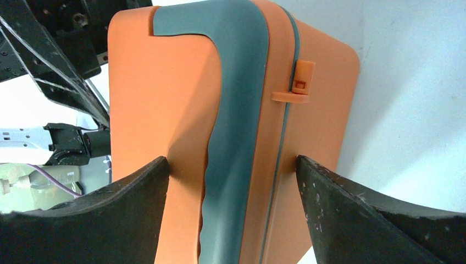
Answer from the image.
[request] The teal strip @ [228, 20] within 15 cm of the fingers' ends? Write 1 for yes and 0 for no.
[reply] 1
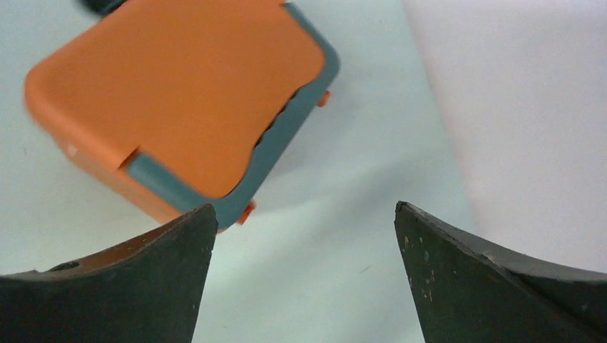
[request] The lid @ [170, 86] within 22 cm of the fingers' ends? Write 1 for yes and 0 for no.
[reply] 1
